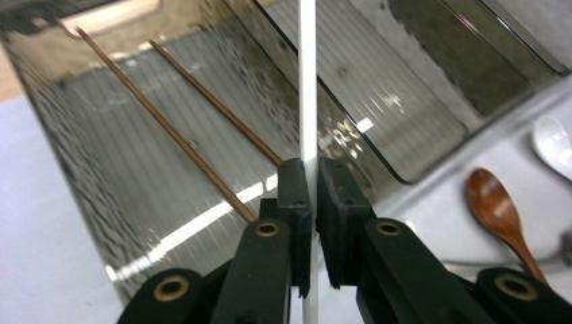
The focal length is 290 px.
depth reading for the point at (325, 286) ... 23.3 cm
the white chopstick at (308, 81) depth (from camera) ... 9.8 cm
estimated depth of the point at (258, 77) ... 27.3 cm
